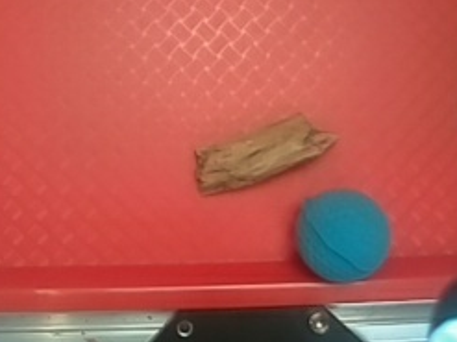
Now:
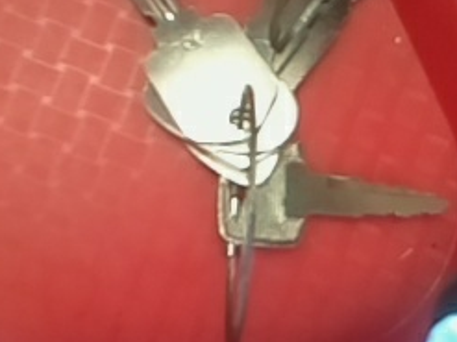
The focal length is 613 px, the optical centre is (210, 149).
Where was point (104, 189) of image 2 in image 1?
[436, 137]
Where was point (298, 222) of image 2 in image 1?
out of view
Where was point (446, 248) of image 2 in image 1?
out of view
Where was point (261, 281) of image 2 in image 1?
out of view
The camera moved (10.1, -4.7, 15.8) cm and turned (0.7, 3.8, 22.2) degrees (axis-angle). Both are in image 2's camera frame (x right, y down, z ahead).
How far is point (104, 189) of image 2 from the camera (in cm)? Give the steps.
In image 1: (436, 137)
Lens distortion: small
Without the rotation = (436, 137) rotated by (-0.7, -3.8, -22.2) degrees = (372, 70)
Shift in x = 372 - 104 = 268 px
Pixels from centre = 372 - 210 = 162 px
Depth = (focal length * move right - pixels from centre * move ahead) / shift = (613 * 10.1 - 162 * 15.8) / 268 = (6191.3 - 2559.6) / 268 = 3631.7 / 268 = 13.6 cm
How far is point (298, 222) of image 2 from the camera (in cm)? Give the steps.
In image 1: out of view, so can't triangulate
Depth ≈ 12.9 cm
